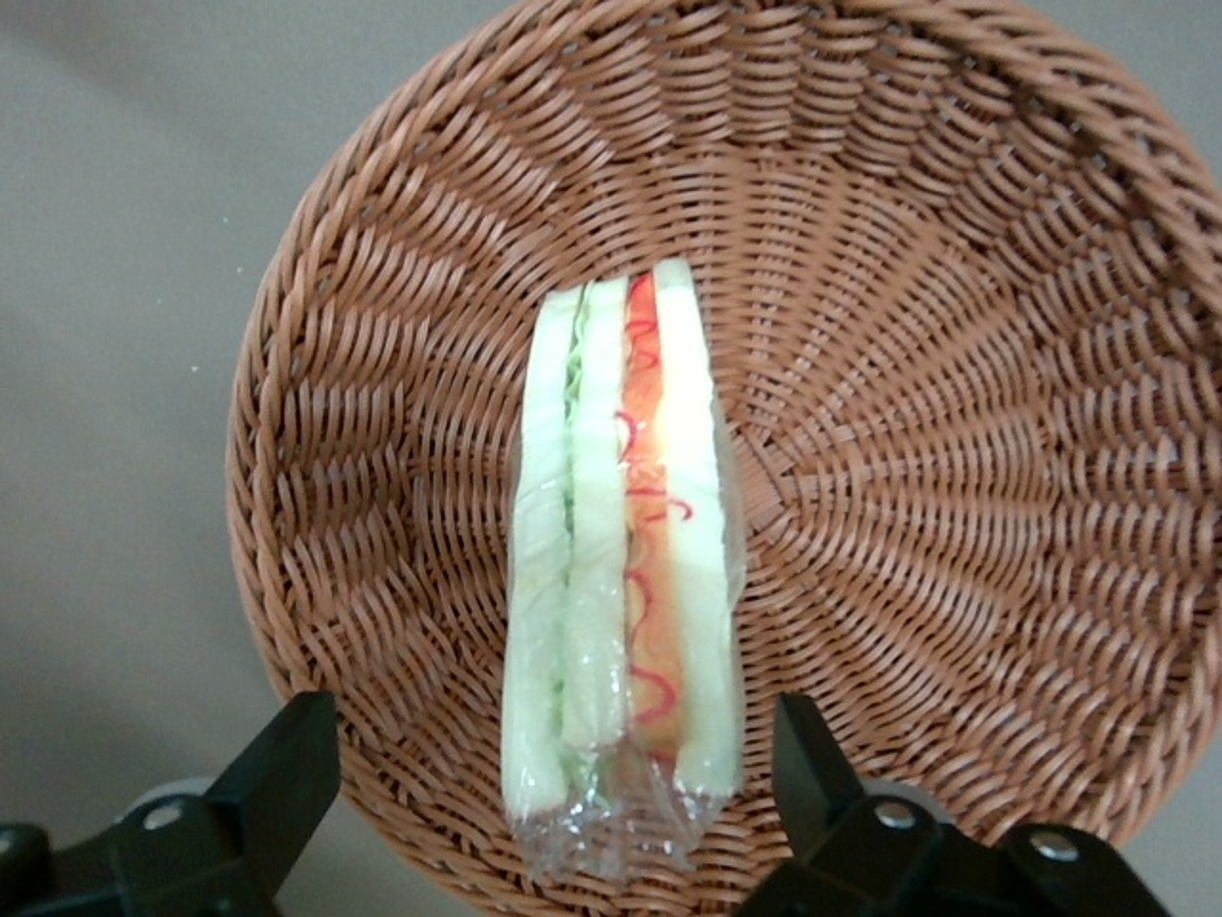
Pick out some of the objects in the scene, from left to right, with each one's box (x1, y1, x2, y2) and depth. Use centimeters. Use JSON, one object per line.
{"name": "brown wicker basket", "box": [227, 0, 1222, 915], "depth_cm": 23.4}
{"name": "wrapped sandwich", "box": [502, 260, 745, 879], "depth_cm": 14.6}

